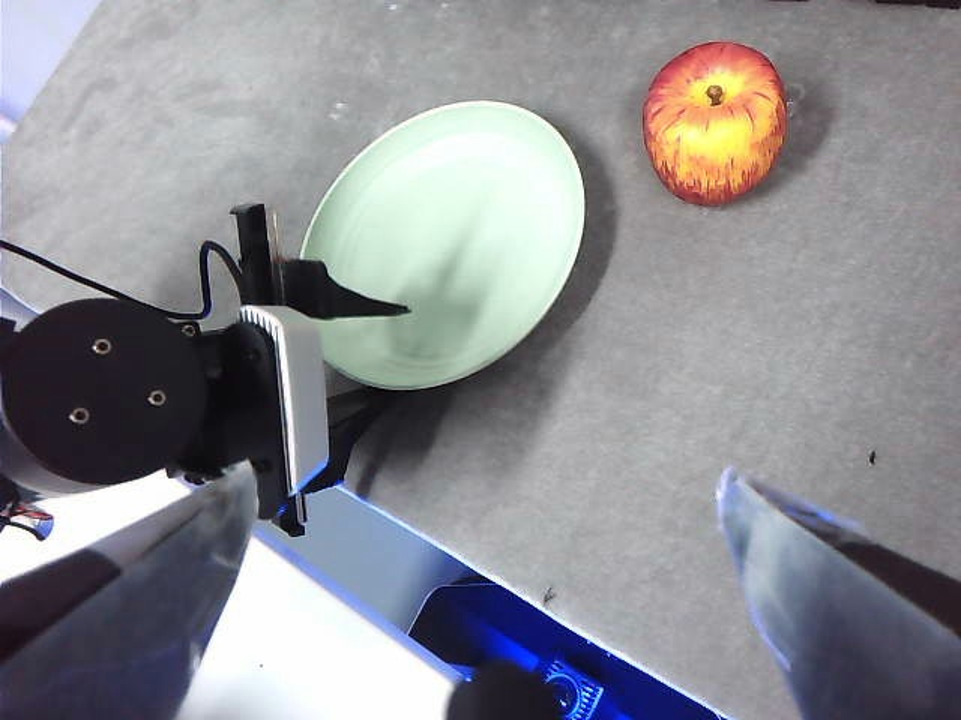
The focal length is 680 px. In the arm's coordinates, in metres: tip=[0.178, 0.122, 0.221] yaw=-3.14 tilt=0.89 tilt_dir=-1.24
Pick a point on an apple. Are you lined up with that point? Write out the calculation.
Apple: pixel (715, 105)
Going straight down, the gripper lands at: (660, 606)
Gap right in the image: about 0.058 m
Gap up in the image: about 0.218 m
Image right, in the arm's axes = (cos(yaw), sin(yaw)) = (cos(-3.14), sin(-3.14)) = (-1.000, -0.002)
Image up, in the arm's axes = (-sin(yaw), cos(yaw)) = (0.002, -1.000)
Move = gap right * image right + gap up * image up = 0.058 * (-1.000, -0.002) + 0.218 * (0.002, -1.000) = (-0.058, -0.218) m
Goal = tip + move = (0.178, 0.122) + (-0.058, -0.218) = (0.120, -0.096) m
Distance to move = sqrt((-0.058)^2 + (-0.218)^2) = 0.226 m
Lined up (within 0.02 m)? 0.226 >= 0.02, so no
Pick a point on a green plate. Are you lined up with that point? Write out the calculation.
Green plate: pixel (452, 221)
Going straight down, the gripper lands at: (660, 606)
Gap right in the image: about -0.111 m
Gap up in the image: about 0.244 m
Image right, in the arm's axes = (cos(yaw), sin(yaw)) = (cos(-3.14), sin(-3.14)) = (-1.000, -0.002)
Image up, in the arm's axes = (-sin(yaw), cos(yaw)) = (0.002, -1.000)
Move = gap right * image right + gap up * image up = -0.111 * (-1.000, -0.002) + 0.244 * (0.002, -1.000) = (0.111, -0.244) m
Goal = tip + move = (0.178, 0.122) + (0.111, -0.244) = (0.289, -0.122) m
Distance to move = sqrt(0.111^2 + (-0.244)^2) = 0.268 m
Lined up (within 0.02 m)? 0.268 >= 0.02, so no
